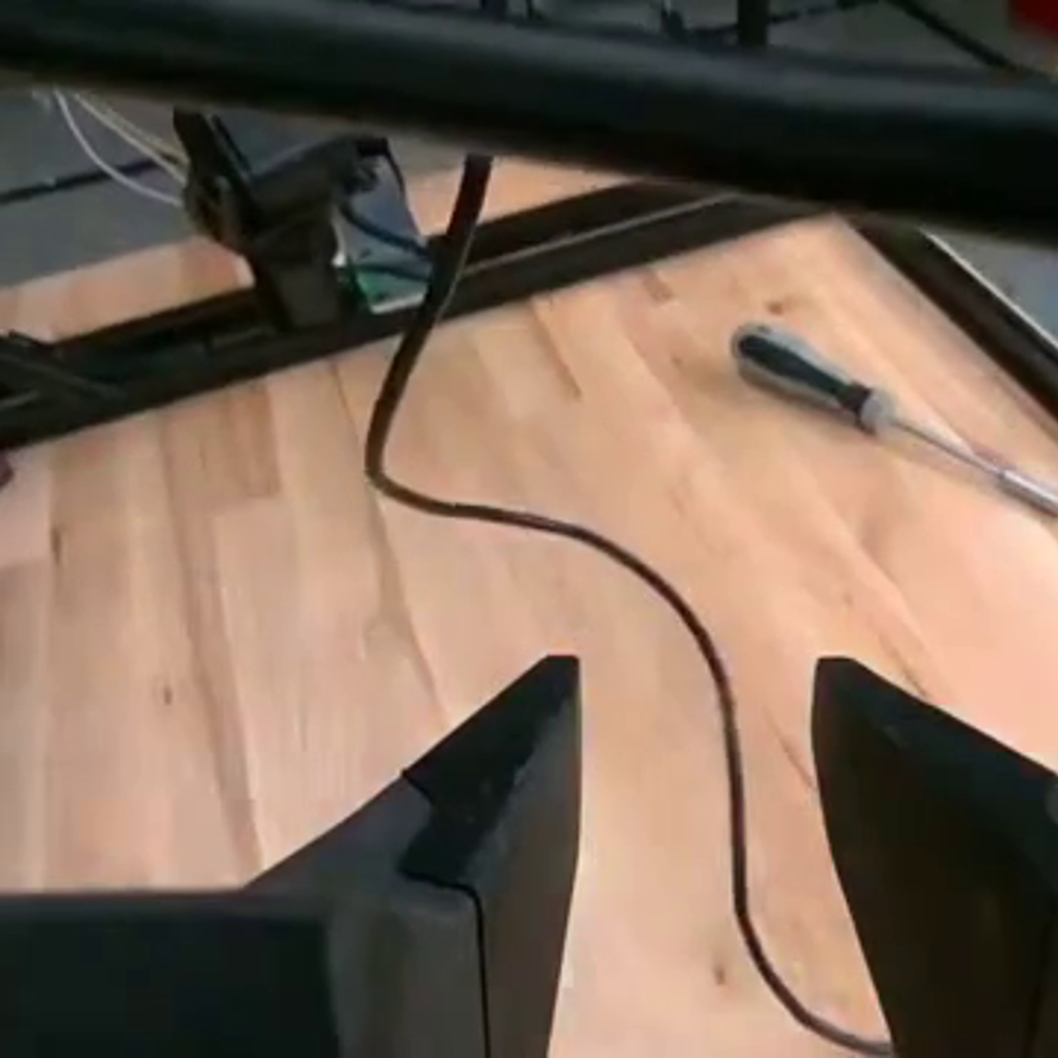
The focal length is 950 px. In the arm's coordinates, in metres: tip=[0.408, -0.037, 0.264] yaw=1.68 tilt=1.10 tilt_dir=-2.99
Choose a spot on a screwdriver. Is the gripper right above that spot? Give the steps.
Screwdriver: at (783, 365)
Where the gripper would land: (707, 692)
Gap right in the image ≈ 0.063 m
Gap up in the image ≈ 0.366 m
Image right, in the arm's axes = (cos(yaw), sin(yaw)) = (cos(1.68), sin(1.68)) = (-0.109, 0.994)
Image up, in the arm's axes = (-sin(yaw), cos(yaw)) = (-0.994, -0.109)
Move = gap right * image right + gap up * image up = 0.063 * (-0.109, 0.994) + 0.366 * (-0.994, -0.109) = (-0.371, 0.023) m
New position = tip + move = (0.408, -0.037) + (-0.371, 0.023) = (0.037, -0.014) m
Distance to move = sqrt((-0.371)^2 + 0.023^2) = 0.372 m
Lined up (within 0.02 m)? 0.372 >= 0.02, so no
